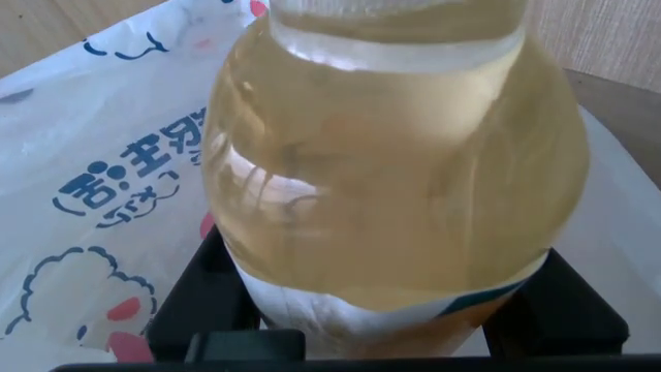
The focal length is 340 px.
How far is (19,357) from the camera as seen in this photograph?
0.536ft

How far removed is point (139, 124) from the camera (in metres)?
0.157

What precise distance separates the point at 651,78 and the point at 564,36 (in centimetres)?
7.0

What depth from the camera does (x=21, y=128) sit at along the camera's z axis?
0.423 feet

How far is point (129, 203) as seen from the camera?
0.197 metres

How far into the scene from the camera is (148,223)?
21.0 cm

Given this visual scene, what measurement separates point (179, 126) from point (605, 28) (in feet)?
1.043

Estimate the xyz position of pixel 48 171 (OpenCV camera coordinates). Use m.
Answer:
(-0.127, -0.005, 0.152)

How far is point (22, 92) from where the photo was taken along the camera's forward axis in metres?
0.124

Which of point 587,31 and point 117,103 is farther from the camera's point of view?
point 587,31

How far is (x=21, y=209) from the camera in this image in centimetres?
16.2

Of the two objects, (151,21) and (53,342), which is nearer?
(151,21)

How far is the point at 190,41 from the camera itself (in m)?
0.140

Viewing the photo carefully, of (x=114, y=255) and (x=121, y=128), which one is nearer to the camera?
(x=121, y=128)

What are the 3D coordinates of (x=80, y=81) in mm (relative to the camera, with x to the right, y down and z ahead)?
(-95, -39, 129)

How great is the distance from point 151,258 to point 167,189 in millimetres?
45
